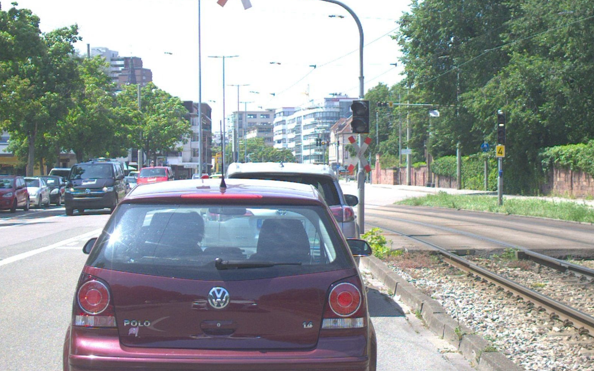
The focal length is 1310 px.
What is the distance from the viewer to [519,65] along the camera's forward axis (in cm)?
6899

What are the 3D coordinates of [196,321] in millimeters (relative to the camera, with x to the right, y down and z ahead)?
(-479, 646, 6225)

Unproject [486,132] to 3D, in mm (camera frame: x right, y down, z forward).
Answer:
(11439, -3159, 79081)

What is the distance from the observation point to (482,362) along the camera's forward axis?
10.7 m

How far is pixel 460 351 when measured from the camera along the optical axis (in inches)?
454

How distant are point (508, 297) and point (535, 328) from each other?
3321mm

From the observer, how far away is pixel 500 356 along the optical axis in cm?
1040

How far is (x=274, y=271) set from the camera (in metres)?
6.31

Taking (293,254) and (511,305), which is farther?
(511,305)

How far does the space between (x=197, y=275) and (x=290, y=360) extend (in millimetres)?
616

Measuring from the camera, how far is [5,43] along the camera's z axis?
158 ft

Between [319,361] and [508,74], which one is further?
[508,74]

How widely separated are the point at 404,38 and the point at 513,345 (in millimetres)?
68115

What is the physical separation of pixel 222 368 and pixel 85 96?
241 ft

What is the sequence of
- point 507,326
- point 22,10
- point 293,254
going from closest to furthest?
point 293,254
point 507,326
point 22,10

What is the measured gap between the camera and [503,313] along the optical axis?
1444 cm

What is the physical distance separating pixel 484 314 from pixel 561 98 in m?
54.1

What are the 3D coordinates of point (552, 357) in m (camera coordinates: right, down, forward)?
(2.13, 1.43, 10.94)

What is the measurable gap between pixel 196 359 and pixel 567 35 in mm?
61642

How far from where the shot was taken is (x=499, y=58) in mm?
72177

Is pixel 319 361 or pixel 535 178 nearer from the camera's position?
pixel 319 361

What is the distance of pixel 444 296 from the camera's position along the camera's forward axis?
51.5ft

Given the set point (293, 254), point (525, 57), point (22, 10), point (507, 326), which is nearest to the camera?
point (293, 254)
